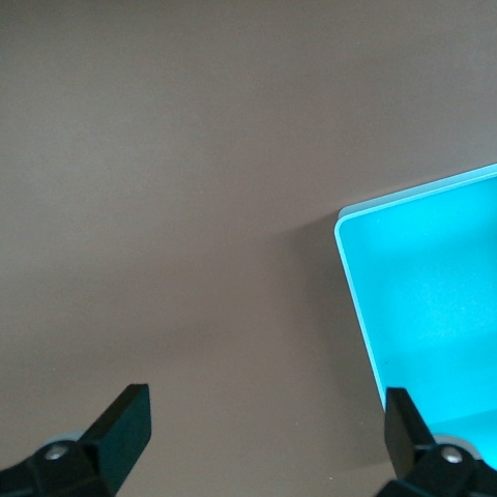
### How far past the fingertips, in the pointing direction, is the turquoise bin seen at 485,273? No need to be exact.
0.29 metres along the approach axis.

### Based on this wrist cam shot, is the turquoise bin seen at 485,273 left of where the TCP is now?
no

